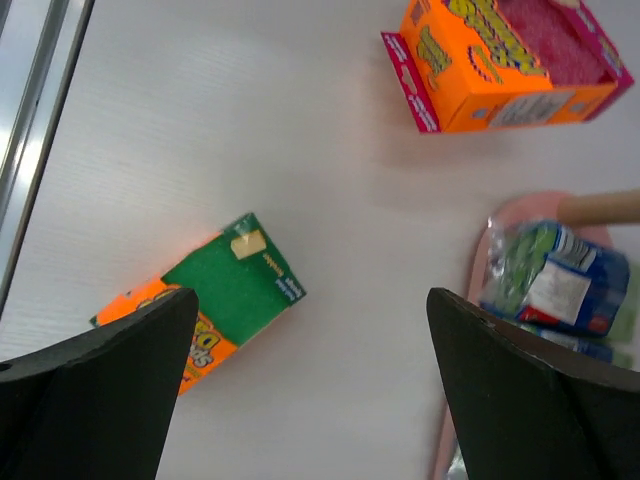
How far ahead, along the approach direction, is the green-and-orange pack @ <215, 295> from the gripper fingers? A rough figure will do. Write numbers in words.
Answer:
six centimetres
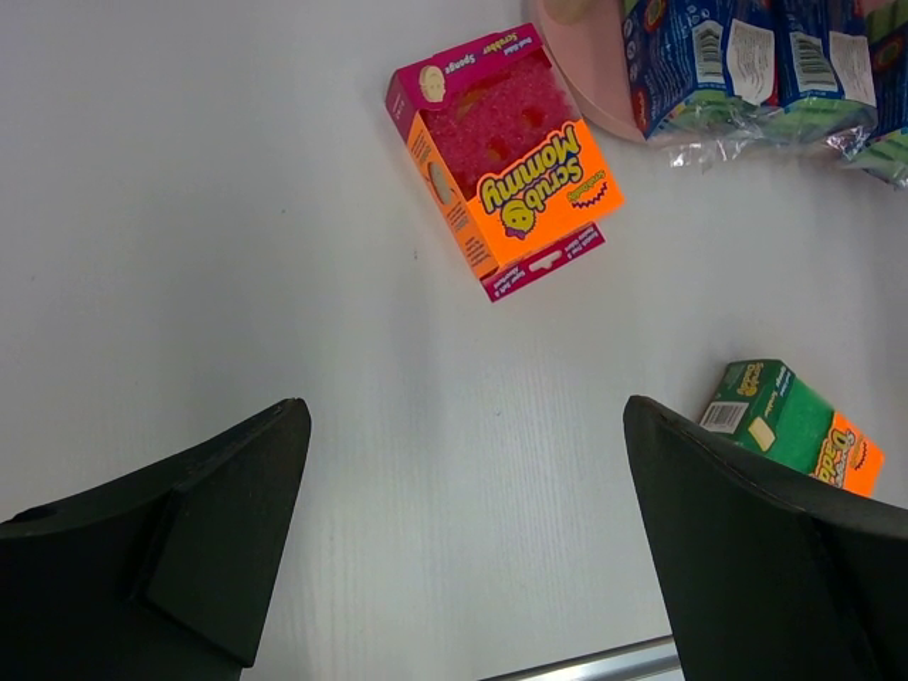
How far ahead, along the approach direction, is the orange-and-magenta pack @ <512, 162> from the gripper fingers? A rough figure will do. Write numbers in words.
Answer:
twenty-three centimetres
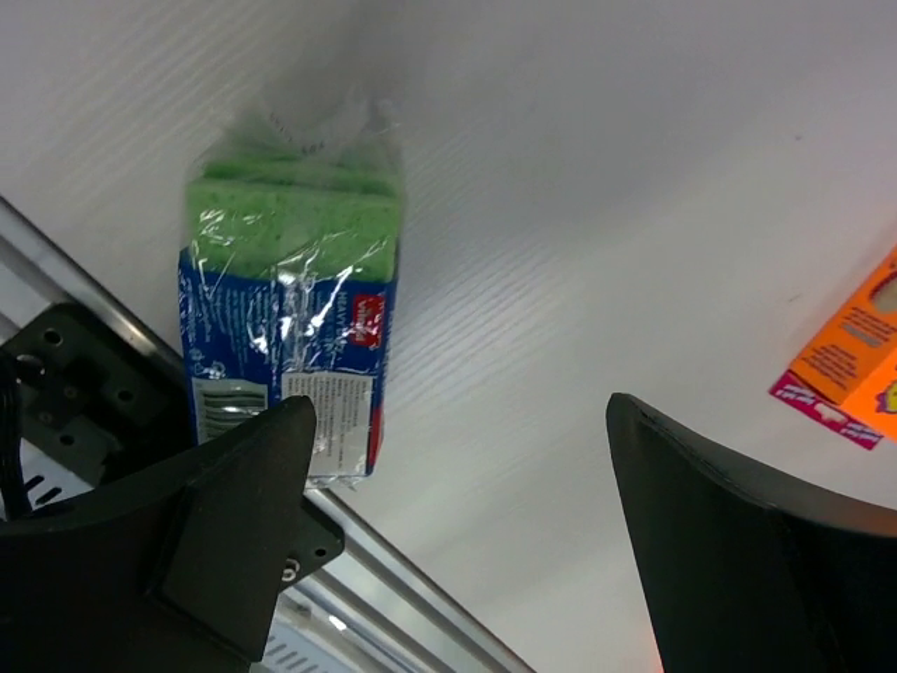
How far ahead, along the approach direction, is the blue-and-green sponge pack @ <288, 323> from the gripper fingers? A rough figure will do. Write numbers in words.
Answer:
five centimetres
